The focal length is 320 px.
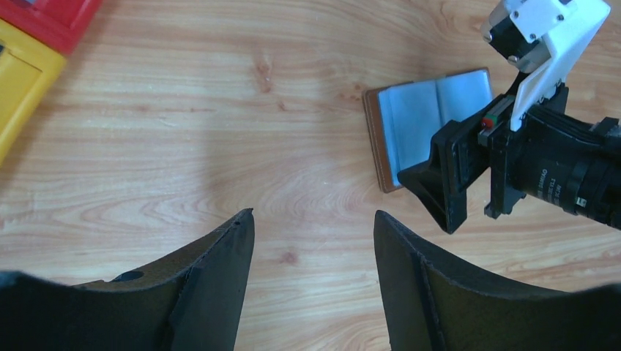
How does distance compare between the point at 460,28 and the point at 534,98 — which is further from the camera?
the point at 460,28

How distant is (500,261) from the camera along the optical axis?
0.383 m

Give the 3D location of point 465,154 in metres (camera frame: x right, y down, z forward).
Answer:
(0.098, -0.016, 0.208)

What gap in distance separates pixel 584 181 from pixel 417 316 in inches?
6.59

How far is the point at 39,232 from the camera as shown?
0.780 feet

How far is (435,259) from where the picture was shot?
8.8 centimetres

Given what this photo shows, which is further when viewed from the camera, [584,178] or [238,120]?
[238,120]

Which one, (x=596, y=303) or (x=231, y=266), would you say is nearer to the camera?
(x=596, y=303)

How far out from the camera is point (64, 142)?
0.782ft

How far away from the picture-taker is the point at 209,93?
267 millimetres

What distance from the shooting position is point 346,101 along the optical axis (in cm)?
30.6

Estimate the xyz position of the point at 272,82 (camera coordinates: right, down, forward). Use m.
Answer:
(-0.040, -0.086, 0.283)

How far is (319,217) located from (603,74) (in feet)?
1.407

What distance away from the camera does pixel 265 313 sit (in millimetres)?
297

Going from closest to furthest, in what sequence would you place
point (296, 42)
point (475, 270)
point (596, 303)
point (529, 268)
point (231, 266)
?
point (596, 303)
point (475, 270)
point (231, 266)
point (296, 42)
point (529, 268)

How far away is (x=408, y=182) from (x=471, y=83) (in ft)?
0.420

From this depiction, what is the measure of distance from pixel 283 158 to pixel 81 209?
16.6cm

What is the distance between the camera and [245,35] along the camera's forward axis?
10.74 inches

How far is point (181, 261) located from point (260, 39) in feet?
0.791

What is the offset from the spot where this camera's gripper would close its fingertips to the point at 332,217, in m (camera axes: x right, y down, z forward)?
(0.018, 0.021, 0.162)

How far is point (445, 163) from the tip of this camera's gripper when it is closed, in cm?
11.0

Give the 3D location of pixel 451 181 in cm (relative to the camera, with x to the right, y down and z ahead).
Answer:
(9.3, 0.2, 21.7)

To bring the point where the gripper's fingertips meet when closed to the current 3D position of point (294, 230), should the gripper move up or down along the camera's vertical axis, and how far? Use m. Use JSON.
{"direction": "down", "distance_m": 0.032}

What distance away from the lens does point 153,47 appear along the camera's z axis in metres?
0.252

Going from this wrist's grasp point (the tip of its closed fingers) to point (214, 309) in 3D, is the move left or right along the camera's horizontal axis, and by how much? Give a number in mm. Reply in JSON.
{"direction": "left", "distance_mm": 27}

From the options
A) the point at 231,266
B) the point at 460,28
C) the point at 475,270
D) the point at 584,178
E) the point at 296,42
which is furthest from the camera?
the point at 460,28

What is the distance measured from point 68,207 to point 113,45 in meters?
0.130
